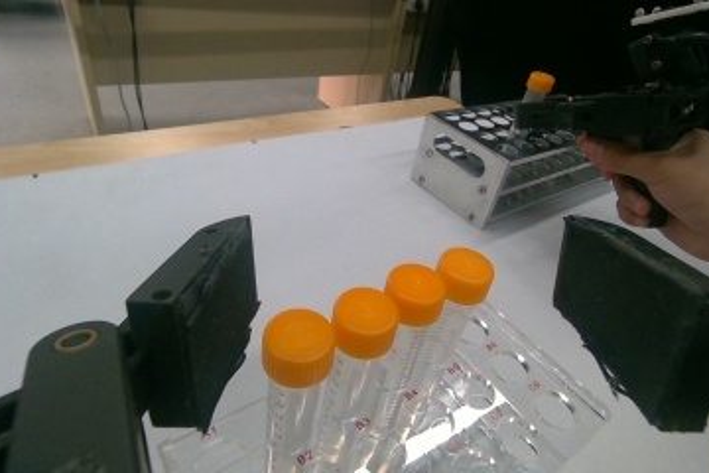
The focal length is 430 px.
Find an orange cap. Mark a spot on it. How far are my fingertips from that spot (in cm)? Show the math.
Where the fingertips would meet: pixel (399, 243), depth ~ 11.2 cm
Orange cap: pixel (296, 357), depth ~ 11.5 cm
Forward = object depth - fingertip depth = 11.5 - 11.2 = 0.3 cm
Right of the fingertips ~ -2.7 cm
Down from the fingertips ~ 3.1 cm
Distance = sqrt(forward**2 + right**2 + down**2) = sqrt(0.3**2 + (-2.7)**2 + 3.1**2) = 4.1 cm
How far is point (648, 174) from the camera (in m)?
0.310
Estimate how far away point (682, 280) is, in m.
0.069
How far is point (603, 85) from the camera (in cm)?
108.5
